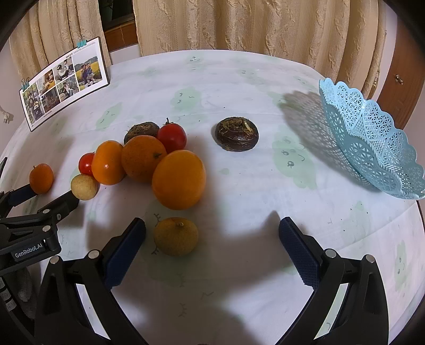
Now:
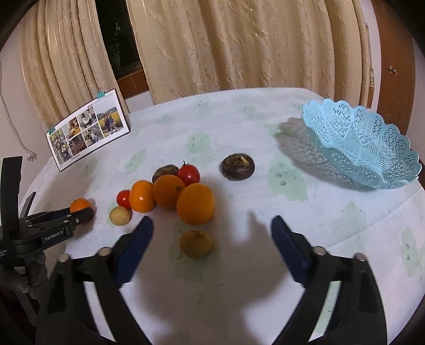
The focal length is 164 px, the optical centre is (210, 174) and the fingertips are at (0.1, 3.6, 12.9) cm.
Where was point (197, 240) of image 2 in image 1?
[178, 233]
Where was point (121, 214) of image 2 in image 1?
[84, 186]
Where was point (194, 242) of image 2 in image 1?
[173, 235]
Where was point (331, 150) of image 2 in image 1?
[356, 139]
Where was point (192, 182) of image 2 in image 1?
[176, 148]
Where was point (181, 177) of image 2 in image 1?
[162, 140]
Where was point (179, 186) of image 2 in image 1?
[159, 152]
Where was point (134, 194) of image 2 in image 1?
[98, 160]
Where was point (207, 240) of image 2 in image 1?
[191, 233]
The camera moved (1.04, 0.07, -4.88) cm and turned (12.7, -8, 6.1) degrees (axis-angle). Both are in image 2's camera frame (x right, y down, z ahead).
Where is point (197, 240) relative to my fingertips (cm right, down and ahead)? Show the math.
In image 1: (178, 233)
Lens distortion: small
Corrected for the turn = (178, 233) rotated by (-12.7, 8, -6.1) degrees = (208, 279)
Parallax in y = 279 - 240 = 39 px
Pixels from centre = 279 - 174 = 105 px
Depth = (focal length * move down - pixels from centre * move ahead) / parallax = (164 * 0.07 - 105 * (-4.88)) / 39 = (11.48 - (-512.4)) / 39 = 523.88 / 39 = 13.4 cm
Right of the camera ~ -1.1 cm
Down from the camera ~ 5.8 cm
From the fingertips = (right, down, depth) - fingertips = (-1.1, 5.8, 13.4) - (0.1, 3.6, 12.9) = (-1.2, 2.2, 0.5) cm
Between the fingers? no
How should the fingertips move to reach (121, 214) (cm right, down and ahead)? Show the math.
In image 1: (84, 186)
Lens distortion: too large to triangulate
Estimated depth ~ 16.9 cm
Right of the camera ~ -10.6 cm
Down from the camera ~ 4.8 cm
From the fingertips = (right, down, depth) - fingertips = (-10.6, 4.8, 16.9) - (0.1, 3.6, 12.9) = (-10.7, 1.2, 4.0) cm
Between the fingers? no
